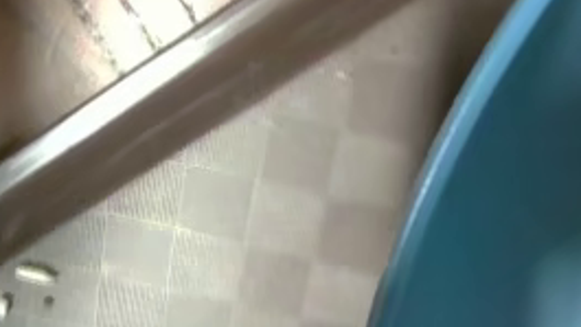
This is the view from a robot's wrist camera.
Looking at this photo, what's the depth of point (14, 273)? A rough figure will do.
It's 14 centimeters away.
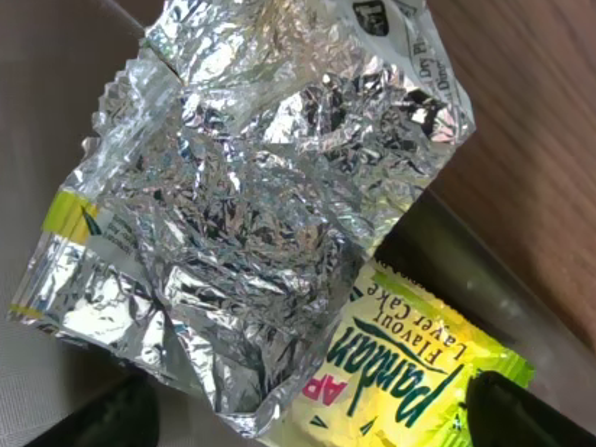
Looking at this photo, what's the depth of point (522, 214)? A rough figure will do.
It's 14 centimeters away.
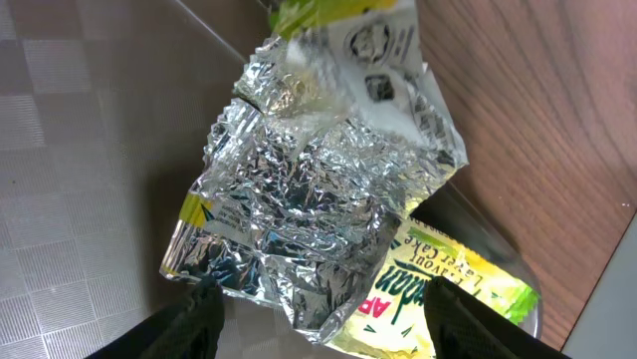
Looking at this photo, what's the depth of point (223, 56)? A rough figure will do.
It's 9 centimeters away.
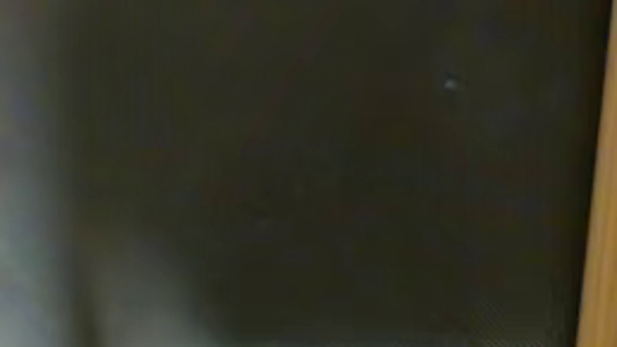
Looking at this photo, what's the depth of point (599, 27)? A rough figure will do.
It's 9 centimeters away.
